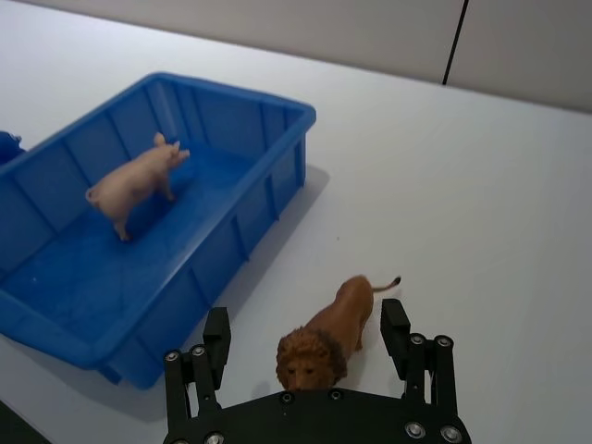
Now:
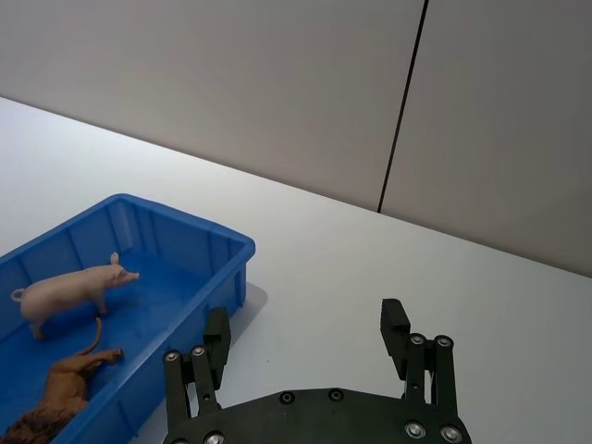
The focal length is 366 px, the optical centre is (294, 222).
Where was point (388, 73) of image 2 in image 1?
out of view
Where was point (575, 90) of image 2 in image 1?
out of view
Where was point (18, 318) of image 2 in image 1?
[76, 206]
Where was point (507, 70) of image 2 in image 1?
out of view
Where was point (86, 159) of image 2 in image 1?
[114, 55]
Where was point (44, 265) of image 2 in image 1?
[91, 150]
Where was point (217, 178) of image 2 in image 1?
[257, 62]
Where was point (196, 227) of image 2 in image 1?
[246, 98]
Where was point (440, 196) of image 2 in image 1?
[525, 55]
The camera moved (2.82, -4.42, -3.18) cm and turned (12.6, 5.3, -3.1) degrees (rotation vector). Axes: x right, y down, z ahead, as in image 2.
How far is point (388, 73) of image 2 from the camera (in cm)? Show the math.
Same point in image 1: out of view, so can't triangulate
Depth ≈ 43.7 cm
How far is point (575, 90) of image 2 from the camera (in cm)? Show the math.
Same point in image 1: out of view, so can't triangulate
Depth ≈ 36.0 cm
